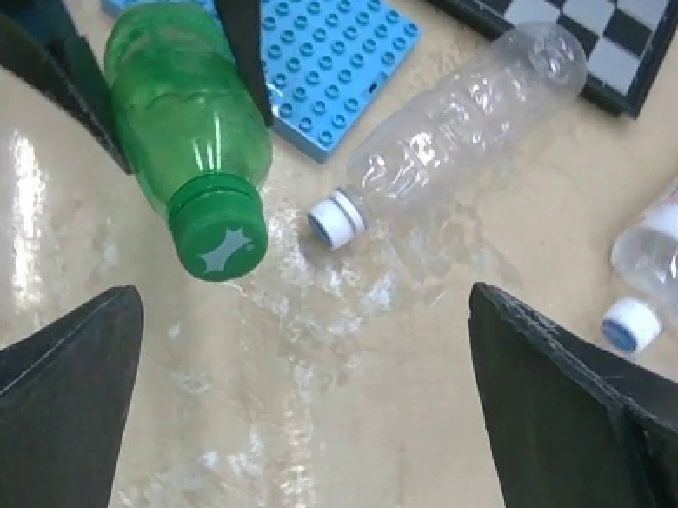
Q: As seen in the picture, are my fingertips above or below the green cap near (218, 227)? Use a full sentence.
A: In the picture, the fingertips are below the green cap near (218, 227).
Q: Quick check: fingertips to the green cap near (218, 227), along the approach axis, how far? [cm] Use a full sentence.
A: Along the gripper's pointing direction, the green cap near (218, 227) lies ahead of the fingertips by 5.2 centimeters.
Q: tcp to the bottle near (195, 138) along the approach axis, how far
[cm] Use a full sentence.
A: In the gripper's forward direction, the gap from the tips to the bottle near (195, 138) measures 9.0 centimeters.
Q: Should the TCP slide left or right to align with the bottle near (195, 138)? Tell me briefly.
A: Measured against the claw, the bottle near (195, 138) lies left.
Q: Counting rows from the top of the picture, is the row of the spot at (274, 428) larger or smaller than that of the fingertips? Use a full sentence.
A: The row number is larger for the spot at (274, 428).
